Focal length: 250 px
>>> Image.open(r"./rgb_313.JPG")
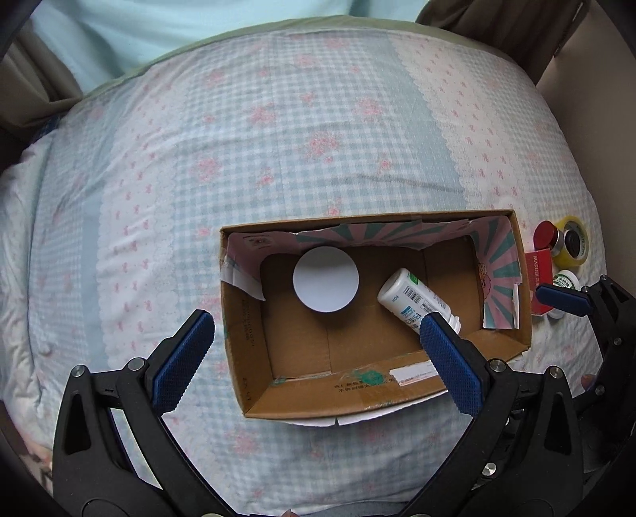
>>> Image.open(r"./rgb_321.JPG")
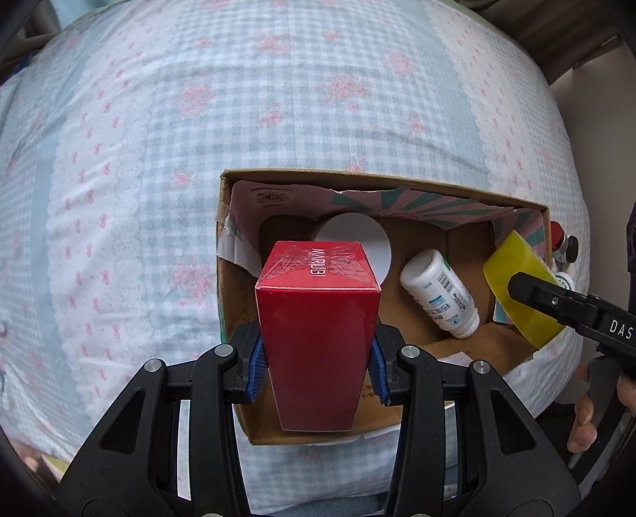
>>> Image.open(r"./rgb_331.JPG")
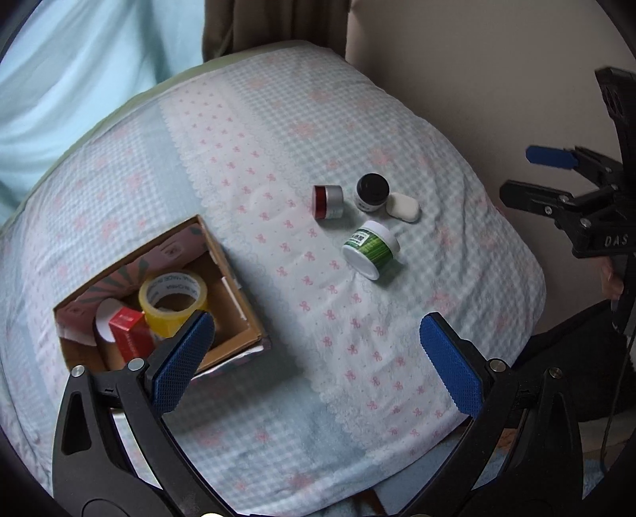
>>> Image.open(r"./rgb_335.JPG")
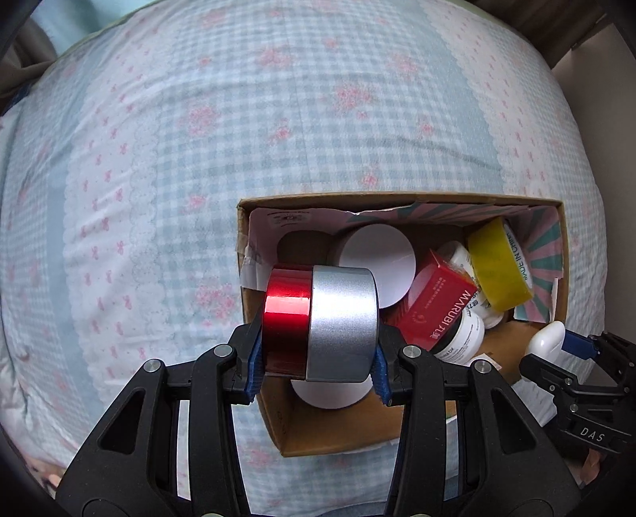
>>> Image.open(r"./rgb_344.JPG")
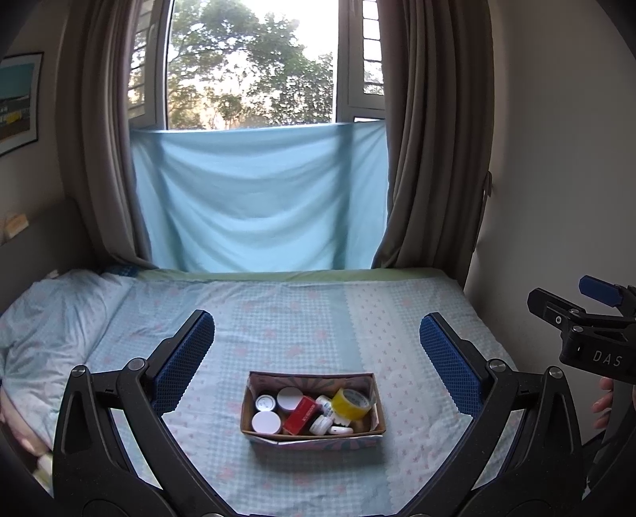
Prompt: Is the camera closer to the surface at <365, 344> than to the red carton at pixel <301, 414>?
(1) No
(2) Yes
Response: 1

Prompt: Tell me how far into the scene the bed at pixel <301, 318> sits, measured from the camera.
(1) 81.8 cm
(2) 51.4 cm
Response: 1

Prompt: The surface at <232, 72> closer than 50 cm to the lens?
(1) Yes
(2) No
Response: 2

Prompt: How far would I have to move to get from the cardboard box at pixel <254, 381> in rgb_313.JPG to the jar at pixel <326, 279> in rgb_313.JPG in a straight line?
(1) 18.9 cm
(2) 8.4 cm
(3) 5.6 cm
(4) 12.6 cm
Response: 4

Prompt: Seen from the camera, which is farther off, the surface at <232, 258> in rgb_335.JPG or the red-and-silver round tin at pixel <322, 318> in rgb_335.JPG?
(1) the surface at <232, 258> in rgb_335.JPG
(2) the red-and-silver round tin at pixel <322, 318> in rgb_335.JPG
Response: 1

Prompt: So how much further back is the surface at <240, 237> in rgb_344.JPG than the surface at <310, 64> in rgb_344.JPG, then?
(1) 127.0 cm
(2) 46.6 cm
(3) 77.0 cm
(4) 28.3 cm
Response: 4

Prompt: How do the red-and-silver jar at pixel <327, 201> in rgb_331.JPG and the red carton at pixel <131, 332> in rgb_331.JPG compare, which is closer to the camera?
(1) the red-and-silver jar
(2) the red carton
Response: 2

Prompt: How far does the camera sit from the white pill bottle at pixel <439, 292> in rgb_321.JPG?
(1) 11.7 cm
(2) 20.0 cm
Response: 2

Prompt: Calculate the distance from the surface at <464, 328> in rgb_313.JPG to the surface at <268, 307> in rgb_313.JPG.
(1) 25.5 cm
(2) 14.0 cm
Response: 1

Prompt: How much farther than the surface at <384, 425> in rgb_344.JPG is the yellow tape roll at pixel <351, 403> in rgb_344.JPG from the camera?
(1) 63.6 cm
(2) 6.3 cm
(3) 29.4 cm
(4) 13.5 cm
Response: 2

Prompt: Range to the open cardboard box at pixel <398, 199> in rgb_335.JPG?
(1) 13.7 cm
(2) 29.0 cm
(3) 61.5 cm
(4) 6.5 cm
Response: 1

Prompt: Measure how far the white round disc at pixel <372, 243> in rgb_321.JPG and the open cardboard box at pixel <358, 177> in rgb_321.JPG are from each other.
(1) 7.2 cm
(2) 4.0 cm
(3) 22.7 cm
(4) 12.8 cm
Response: 1

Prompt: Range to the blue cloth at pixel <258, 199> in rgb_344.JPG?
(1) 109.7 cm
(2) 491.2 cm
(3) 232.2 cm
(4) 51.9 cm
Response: 1

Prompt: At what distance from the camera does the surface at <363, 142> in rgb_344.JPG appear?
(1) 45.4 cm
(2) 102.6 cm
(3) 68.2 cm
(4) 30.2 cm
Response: 2

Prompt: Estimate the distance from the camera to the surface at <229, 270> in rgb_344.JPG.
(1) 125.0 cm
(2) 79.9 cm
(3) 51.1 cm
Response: 1

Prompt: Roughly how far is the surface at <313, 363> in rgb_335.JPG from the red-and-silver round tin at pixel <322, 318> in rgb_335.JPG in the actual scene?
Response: 1.9 cm

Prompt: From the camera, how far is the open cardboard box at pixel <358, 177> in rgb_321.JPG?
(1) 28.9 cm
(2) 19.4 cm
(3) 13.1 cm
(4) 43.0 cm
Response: 3

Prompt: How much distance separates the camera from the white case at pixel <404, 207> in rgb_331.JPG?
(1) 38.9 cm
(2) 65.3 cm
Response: 1

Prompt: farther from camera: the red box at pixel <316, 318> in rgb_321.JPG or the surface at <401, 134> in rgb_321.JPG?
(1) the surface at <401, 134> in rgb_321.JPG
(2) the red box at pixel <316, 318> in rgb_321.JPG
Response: 1

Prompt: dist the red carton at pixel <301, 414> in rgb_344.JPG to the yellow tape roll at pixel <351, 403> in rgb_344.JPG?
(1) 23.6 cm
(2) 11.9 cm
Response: 2

